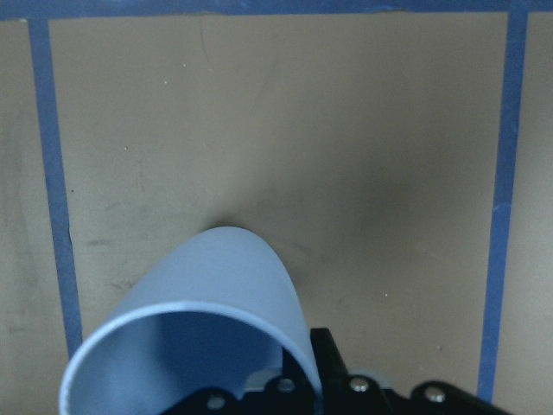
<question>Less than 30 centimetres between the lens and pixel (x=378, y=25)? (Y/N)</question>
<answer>Y</answer>
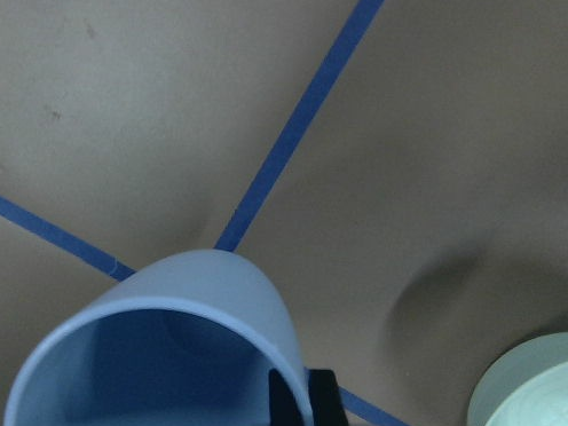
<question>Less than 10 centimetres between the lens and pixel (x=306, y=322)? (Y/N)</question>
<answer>N</answer>
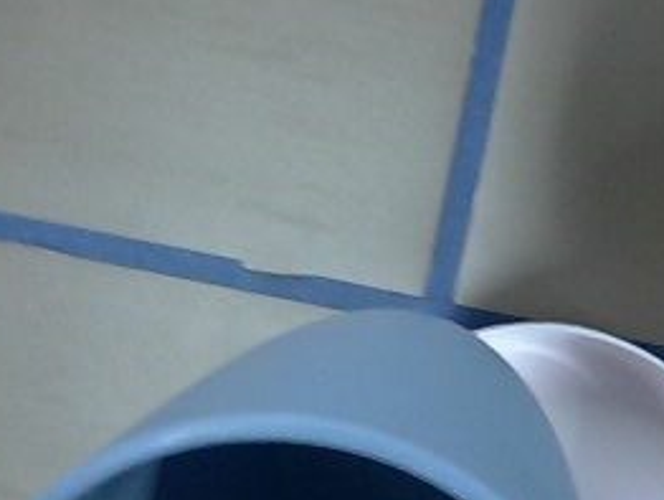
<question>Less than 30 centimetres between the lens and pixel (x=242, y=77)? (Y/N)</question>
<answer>N</answer>
